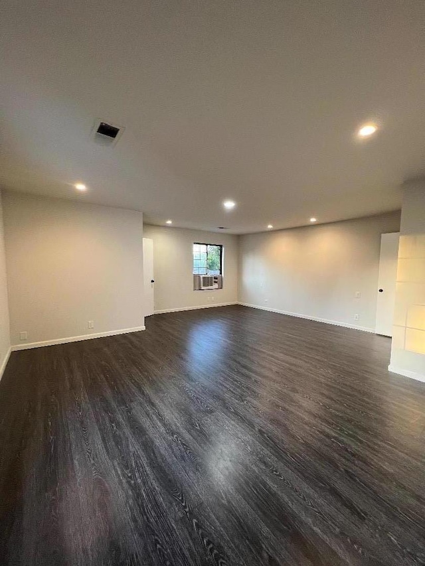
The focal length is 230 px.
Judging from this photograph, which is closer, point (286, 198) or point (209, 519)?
point (209, 519)

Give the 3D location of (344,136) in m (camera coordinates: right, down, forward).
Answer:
(1.08, -1.19, 1.90)

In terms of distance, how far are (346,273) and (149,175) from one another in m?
4.87

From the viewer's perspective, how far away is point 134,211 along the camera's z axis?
4.82m

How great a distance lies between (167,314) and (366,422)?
208 inches

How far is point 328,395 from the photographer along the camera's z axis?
2.59m

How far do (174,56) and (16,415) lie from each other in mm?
3078

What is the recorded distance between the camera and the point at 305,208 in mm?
4305

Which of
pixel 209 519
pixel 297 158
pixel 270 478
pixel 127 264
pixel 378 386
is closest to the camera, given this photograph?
pixel 209 519

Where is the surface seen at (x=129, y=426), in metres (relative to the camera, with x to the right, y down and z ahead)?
(-0.73, 1.26, 2.06)

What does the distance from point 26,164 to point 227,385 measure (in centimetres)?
339

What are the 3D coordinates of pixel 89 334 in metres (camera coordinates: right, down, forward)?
(-2.35, 0.98, 4.47)

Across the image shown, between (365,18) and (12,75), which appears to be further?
(12,75)

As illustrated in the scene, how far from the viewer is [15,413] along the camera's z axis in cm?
223

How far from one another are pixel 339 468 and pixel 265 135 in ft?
8.41

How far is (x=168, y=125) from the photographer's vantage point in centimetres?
180

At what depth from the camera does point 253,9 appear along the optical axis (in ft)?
3.18

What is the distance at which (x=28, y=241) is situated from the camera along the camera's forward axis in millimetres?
3842

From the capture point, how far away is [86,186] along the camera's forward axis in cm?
330

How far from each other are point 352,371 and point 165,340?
10.1 ft

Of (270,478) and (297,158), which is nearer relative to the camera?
(270,478)

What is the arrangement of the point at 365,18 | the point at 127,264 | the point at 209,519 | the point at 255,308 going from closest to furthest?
the point at 365,18 → the point at 209,519 → the point at 127,264 → the point at 255,308

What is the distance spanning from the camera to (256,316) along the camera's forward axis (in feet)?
21.7
